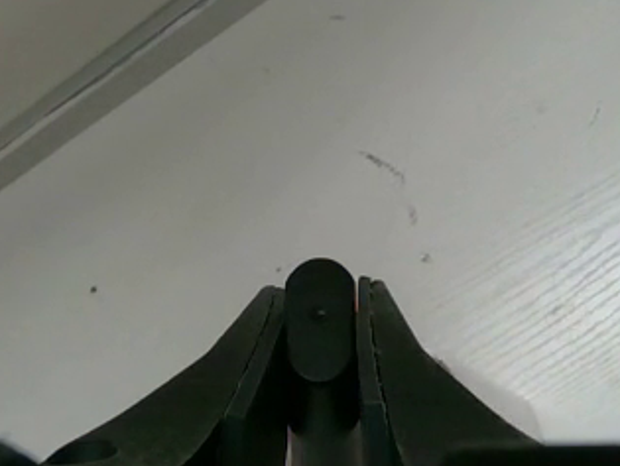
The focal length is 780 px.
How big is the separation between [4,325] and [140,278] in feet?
0.28

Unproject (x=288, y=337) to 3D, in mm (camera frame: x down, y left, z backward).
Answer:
(17, 3, -131)

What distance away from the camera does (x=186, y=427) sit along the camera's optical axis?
0.08m

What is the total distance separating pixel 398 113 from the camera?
0.37 meters

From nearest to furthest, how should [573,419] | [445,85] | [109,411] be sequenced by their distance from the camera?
[573,419]
[445,85]
[109,411]

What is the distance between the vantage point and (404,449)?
73 millimetres

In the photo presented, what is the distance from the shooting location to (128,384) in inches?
15.24

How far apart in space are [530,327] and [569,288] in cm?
2.3

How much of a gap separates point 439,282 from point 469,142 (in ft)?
0.21

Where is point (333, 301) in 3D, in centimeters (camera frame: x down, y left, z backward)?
(1.2, -0.4, -13.3)

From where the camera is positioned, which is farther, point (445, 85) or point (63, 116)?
point (63, 116)

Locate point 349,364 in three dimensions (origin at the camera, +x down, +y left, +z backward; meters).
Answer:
(0.021, -0.006, -0.124)

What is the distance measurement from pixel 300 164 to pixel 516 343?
135 mm

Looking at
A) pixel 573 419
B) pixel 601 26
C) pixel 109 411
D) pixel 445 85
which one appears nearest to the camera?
pixel 573 419

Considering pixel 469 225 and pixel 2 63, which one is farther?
pixel 2 63

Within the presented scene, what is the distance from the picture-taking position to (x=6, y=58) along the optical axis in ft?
1.44

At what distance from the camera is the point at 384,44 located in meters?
0.38

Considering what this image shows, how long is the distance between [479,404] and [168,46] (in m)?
0.38

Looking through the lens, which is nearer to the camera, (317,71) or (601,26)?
(601,26)

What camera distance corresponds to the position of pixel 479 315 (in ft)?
1.07

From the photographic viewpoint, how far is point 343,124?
1.233 feet

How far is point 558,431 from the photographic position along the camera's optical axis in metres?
0.30

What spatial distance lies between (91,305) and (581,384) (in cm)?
24.4
